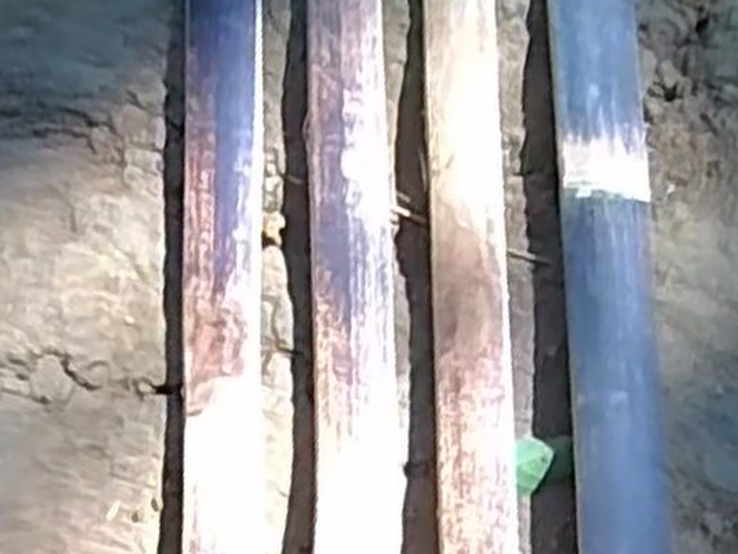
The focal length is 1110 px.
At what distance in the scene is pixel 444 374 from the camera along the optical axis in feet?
1.596

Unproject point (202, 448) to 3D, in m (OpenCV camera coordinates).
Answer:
(-0.072, 0.074, 0.475)

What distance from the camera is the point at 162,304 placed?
50.8cm

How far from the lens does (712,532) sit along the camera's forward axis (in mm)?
493

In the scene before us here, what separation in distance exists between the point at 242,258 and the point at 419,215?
86 mm

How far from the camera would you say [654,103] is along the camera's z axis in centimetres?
54.2

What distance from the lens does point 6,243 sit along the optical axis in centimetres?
51.4

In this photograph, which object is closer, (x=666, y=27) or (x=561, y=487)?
(x=561, y=487)

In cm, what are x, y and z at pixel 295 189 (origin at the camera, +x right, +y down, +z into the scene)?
(-3.5, -4.1, 52.4)

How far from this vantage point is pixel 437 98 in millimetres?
522

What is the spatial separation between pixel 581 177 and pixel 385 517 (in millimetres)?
175

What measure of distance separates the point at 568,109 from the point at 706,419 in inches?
6.05

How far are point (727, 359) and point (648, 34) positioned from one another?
160 millimetres

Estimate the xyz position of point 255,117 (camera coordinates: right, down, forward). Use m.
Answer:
(-0.052, -0.073, 0.517)

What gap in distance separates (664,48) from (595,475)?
8.32 inches

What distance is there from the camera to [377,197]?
1.677 feet

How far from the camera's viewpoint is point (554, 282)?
1.685 ft

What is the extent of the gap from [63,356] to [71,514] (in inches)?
2.80

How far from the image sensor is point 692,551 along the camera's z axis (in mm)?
491

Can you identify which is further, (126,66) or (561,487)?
(126,66)
